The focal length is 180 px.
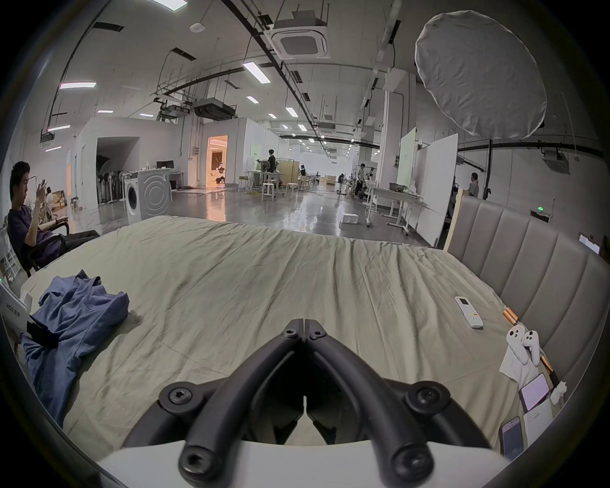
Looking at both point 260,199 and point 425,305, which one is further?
point 260,199

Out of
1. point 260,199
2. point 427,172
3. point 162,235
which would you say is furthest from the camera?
point 260,199

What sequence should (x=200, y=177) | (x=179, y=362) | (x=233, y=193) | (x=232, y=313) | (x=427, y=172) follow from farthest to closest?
1. (x=200, y=177)
2. (x=233, y=193)
3. (x=427, y=172)
4. (x=232, y=313)
5. (x=179, y=362)

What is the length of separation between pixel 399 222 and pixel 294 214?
2.25 m

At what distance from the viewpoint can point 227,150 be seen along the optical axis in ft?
19.96

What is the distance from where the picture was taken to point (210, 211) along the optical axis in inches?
132.47

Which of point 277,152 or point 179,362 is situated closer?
point 179,362

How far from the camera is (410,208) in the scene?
321.4cm

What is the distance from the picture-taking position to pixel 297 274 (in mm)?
540

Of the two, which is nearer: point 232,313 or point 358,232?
point 232,313

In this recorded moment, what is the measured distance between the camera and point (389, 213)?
4240 millimetres

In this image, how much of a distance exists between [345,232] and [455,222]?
1.94 m

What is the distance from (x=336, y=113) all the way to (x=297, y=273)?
8.11m

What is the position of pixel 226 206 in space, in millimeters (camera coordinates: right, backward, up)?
(-1816, -3845, 872)

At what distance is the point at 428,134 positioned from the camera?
4.79 m

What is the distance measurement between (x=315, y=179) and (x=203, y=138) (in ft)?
16.72

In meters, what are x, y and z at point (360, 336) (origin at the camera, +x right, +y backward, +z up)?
(0.115, -0.333, -0.191)

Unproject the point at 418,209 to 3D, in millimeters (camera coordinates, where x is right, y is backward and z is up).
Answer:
(2173, -2999, 675)

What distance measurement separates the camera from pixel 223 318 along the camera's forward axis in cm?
33.6

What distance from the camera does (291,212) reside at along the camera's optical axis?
3.70 m

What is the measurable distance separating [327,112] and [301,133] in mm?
1510

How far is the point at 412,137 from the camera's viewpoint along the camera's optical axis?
9.537ft

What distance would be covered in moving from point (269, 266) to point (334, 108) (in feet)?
26.55
